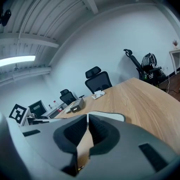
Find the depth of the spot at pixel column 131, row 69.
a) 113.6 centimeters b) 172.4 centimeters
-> a)
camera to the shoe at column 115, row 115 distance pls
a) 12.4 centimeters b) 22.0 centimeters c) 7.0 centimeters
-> b)
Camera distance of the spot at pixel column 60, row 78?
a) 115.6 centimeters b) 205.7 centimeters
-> b)
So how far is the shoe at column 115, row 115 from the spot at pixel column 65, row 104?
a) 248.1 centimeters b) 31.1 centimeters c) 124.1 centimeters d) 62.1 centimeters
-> a)
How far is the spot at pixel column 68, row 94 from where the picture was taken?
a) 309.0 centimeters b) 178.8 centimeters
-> b)
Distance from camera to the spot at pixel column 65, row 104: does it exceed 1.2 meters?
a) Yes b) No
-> a)
